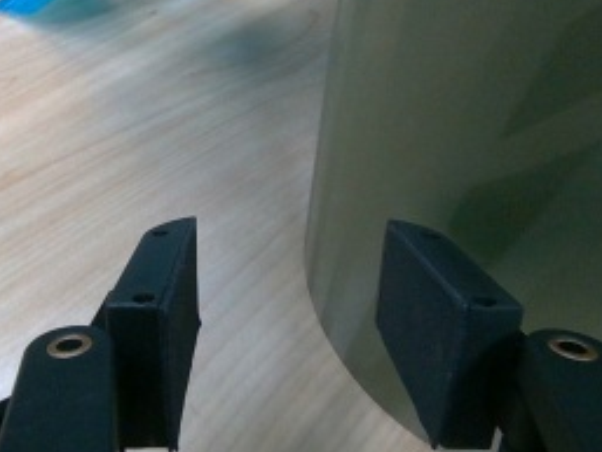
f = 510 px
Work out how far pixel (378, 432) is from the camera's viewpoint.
Maybe 6.6 inches.
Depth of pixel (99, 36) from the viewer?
Roughly 10.6 inches.
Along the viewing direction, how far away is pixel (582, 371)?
Estimated at 2.7 inches.
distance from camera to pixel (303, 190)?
That's 8.9 inches.
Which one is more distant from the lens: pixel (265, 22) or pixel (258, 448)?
Pixel (265, 22), I'd say.
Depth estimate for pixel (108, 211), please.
8.0 inches.
